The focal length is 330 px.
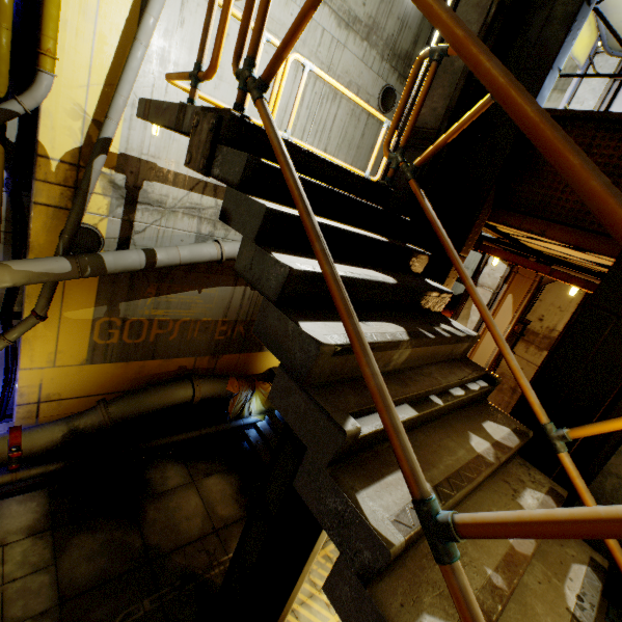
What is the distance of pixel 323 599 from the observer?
24.9 ft

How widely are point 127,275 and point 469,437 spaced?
28.4ft

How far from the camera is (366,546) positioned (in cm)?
137

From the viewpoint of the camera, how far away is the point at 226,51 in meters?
7.47

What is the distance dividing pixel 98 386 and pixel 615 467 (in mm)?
10824

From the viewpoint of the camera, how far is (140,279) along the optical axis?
875 cm

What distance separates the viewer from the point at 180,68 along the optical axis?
23.3 feet

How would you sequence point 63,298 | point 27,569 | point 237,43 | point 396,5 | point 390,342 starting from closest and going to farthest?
point 390,342
point 237,43
point 27,569
point 63,298
point 396,5

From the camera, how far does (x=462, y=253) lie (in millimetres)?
3745

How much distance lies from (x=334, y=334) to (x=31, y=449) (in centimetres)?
945

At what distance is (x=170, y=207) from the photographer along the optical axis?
834 cm

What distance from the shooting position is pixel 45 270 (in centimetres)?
639

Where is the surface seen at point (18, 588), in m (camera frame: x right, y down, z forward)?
(-5.22, 4.94, 6.14)

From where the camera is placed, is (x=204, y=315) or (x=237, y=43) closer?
(x=237, y=43)

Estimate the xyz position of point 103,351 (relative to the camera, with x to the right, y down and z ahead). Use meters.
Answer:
(-5.58, 1.08, 9.06)

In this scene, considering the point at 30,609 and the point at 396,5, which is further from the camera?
the point at 396,5

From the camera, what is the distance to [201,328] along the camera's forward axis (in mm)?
10624

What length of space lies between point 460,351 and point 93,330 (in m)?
8.99

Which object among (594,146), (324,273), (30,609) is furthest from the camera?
(30,609)

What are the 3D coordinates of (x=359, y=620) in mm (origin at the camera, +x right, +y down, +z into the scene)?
(200, 1258, 1382)

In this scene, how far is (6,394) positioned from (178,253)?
18.7 ft

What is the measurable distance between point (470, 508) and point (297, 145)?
2.91 meters

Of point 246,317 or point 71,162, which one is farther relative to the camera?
point 246,317
